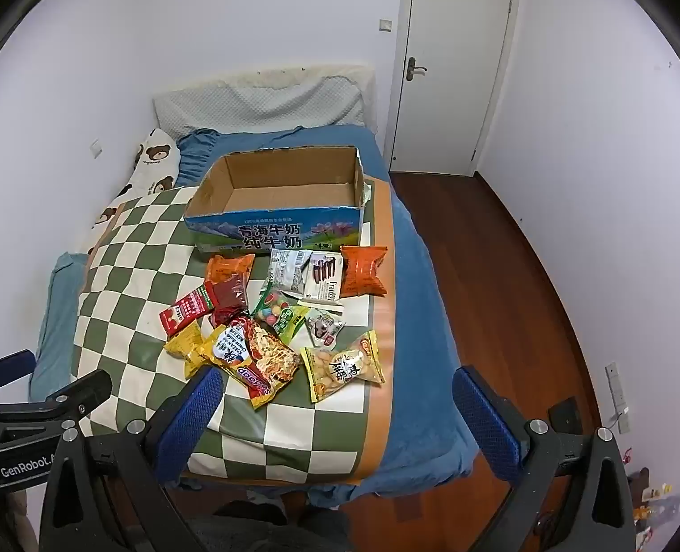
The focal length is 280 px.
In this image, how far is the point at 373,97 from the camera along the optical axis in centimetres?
160.0

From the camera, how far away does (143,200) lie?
67.1 centimetres

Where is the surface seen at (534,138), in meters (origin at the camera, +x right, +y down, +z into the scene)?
(1.367, -0.989, 1.408)

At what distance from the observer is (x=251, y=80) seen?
4.636 feet

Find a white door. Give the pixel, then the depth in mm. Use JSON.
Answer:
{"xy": [451, 74], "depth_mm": 1509}

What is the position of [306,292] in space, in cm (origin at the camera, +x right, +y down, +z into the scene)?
(-5.9, 2.8, 48.1)

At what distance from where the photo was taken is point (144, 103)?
4.037 ft

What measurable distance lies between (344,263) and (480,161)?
2315 millimetres

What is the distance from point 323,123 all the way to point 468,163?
1385 mm

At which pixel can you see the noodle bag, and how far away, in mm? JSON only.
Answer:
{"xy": [255, 355], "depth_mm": 382}

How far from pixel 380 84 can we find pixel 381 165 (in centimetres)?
77.0

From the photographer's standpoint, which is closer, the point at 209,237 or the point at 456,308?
the point at 209,237

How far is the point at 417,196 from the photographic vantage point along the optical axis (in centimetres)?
202.9

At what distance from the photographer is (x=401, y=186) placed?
209.7cm

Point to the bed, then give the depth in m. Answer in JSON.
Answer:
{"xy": [424, 342], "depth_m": 0.494}

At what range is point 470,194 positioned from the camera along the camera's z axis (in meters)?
2.125

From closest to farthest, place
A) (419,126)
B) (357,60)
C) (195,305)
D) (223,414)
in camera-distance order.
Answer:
(223,414) < (195,305) < (357,60) < (419,126)

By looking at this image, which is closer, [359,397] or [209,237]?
[359,397]

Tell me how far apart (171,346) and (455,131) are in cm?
238.0

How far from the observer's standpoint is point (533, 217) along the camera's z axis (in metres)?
1.625
